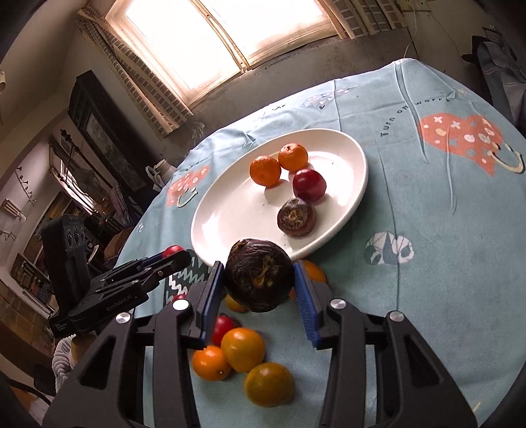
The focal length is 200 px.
[request] Does the dark fruit at <258, 275> fail to be nearer the lens than the red tomato at <309, 186>?
[reply] No
[request] If a lamp at the camera lit two equally pale objects, which would get less light, the dark fruit at <258, 275> or the red tomato at <309, 186>?
[reply] The red tomato
[request] Rejecting the object shown higher in the frame, which of the red tomato at <309, 186> or the dark fruit at <258, 275> would be chosen?
[reply] The dark fruit
